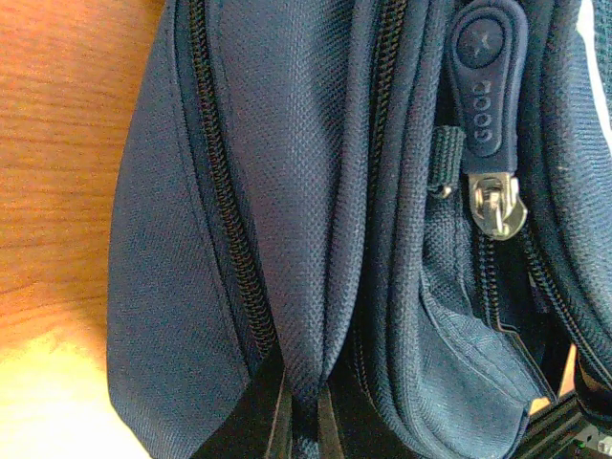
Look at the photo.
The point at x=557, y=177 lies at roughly 8.5 cm from the camera.
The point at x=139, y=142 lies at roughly 11.0 cm from the camera.
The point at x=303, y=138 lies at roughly 7.8 cm from the camera.
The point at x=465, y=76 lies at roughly 8.3 cm from the camera.
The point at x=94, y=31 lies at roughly 14.3 cm from the camera.
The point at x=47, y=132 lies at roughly 13.4 cm from the camera.
